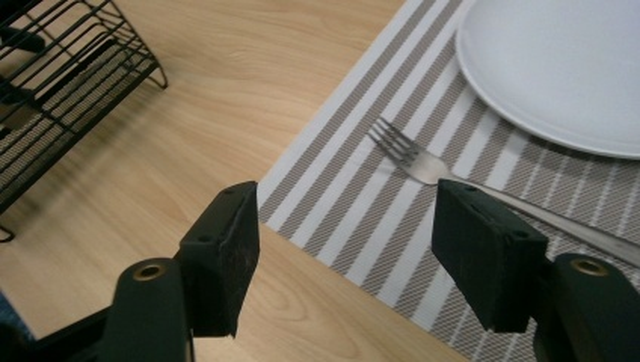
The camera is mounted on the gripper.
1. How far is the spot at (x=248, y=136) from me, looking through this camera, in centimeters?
~27.6 cm.
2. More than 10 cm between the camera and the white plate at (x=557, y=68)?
Yes.
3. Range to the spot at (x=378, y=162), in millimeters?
~240 mm.
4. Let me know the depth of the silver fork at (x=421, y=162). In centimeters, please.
~23.0 cm.
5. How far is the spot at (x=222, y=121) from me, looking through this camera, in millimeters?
~290 mm.
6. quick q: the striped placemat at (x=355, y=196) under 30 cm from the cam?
Yes.
